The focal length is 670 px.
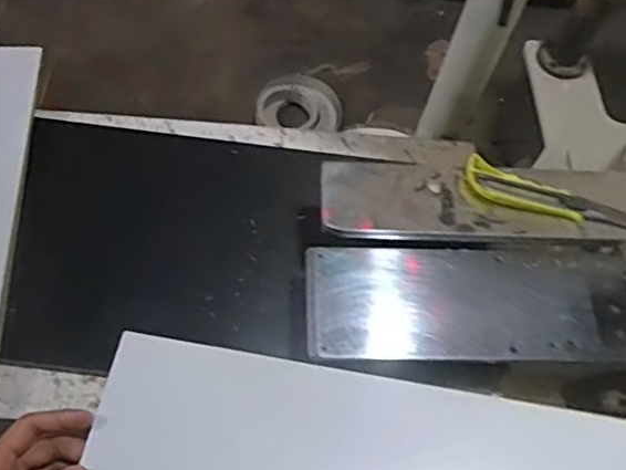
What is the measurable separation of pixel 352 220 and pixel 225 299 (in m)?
0.18

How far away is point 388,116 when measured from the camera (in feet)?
5.78

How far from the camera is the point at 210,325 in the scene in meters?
0.76

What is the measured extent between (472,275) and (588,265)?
0.14 metres

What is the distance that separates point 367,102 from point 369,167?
4.405 feet

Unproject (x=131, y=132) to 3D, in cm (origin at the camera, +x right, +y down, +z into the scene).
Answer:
(-24.0, -13.6, 87.0)

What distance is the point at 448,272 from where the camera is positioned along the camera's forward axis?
731mm

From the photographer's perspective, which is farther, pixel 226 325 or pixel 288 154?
pixel 288 154

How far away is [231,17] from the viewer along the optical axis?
2111mm

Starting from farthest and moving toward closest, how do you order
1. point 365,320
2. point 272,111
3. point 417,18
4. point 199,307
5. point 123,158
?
point 417,18
point 272,111
point 123,158
point 199,307
point 365,320

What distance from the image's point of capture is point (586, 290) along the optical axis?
0.74m

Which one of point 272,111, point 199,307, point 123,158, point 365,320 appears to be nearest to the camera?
point 365,320

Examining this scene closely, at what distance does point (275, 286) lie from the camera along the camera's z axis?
30.56 inches

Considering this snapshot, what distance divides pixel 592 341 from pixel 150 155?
56.5 cm

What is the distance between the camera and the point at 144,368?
1.833 ft

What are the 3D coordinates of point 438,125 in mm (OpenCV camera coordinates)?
(168, -147, 910)

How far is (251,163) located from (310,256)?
0.19 m

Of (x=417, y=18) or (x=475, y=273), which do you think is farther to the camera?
(x=417, y=18)

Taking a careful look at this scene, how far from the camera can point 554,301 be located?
719mm

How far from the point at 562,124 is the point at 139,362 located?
100.6cm

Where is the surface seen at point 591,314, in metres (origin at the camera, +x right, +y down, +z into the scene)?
(0.295, 0.084, 0.728)

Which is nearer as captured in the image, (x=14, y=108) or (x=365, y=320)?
(x=365, y=320)

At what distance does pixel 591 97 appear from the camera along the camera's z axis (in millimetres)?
1272
